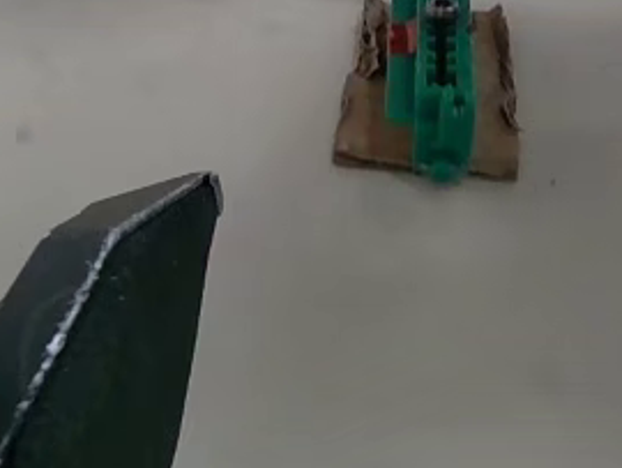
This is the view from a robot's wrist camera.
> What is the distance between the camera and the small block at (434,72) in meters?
0.126 m
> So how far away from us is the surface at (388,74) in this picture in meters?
0.134 m
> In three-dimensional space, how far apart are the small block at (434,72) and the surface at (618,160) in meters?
0.033 m
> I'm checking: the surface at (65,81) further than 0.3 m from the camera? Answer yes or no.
no
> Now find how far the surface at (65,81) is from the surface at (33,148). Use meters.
0.015 m
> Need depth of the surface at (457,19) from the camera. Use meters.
0.131 m
